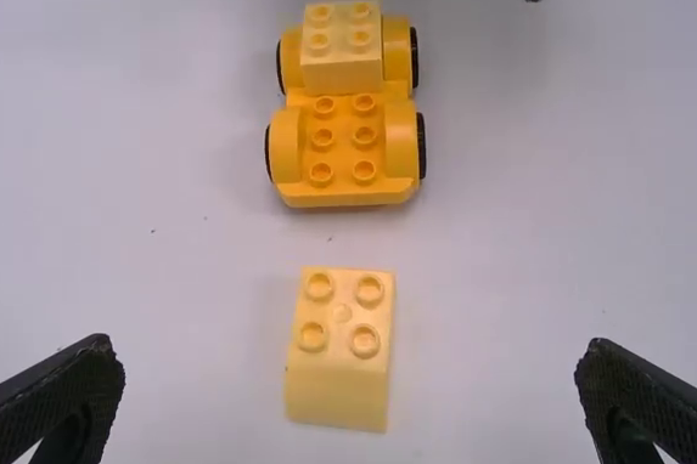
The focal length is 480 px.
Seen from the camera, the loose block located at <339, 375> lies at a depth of 145 millimetres.
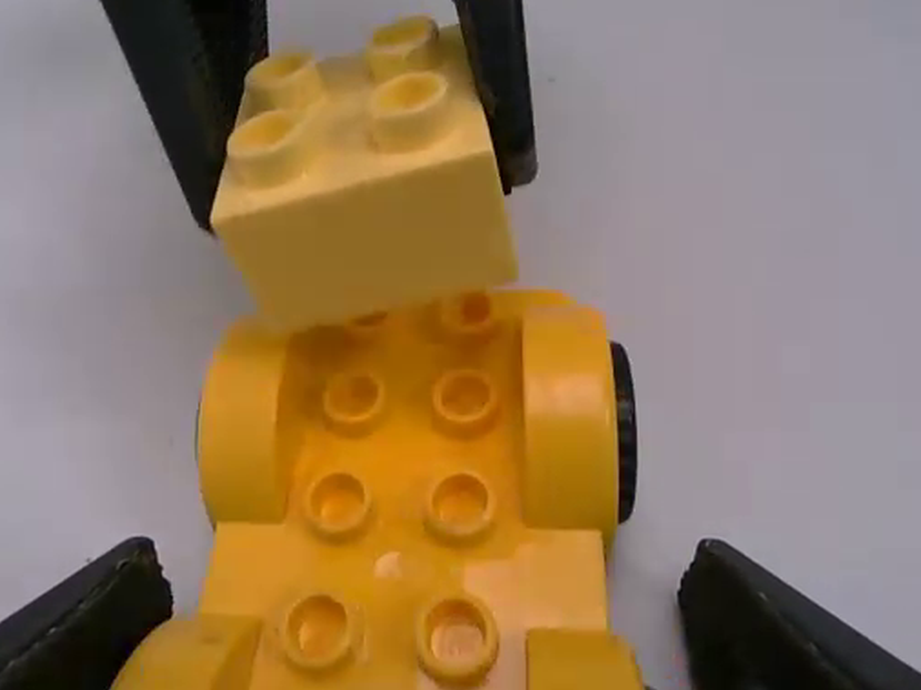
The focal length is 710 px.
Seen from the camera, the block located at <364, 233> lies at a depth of 82 millimetres.
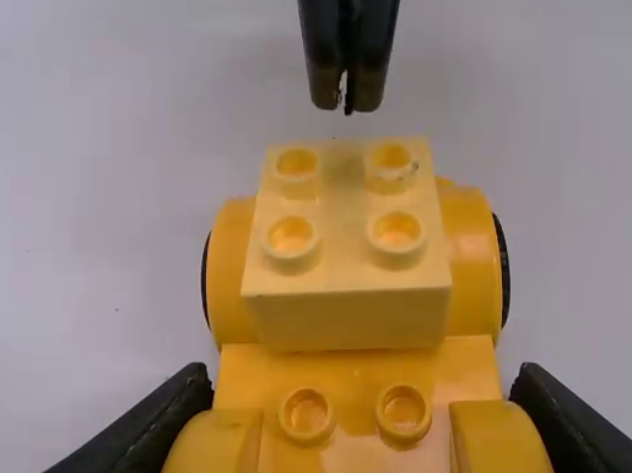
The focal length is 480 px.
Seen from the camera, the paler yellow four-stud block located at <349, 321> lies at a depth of 78 millimetres.
